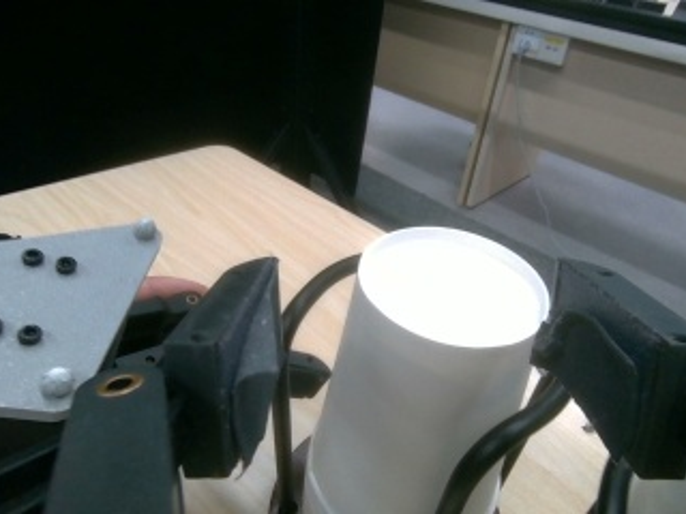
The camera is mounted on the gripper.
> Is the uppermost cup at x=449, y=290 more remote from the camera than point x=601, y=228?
nope
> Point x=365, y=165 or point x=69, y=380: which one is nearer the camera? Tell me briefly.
Point x=69, y=380 is closest.
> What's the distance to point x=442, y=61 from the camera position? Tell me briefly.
158 cm or so.
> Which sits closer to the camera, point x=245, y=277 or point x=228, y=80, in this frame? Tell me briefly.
The nearer one is point x=245, y=277.
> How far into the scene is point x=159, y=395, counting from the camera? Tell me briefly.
The camera is 6 cm from point x=159, y=395.
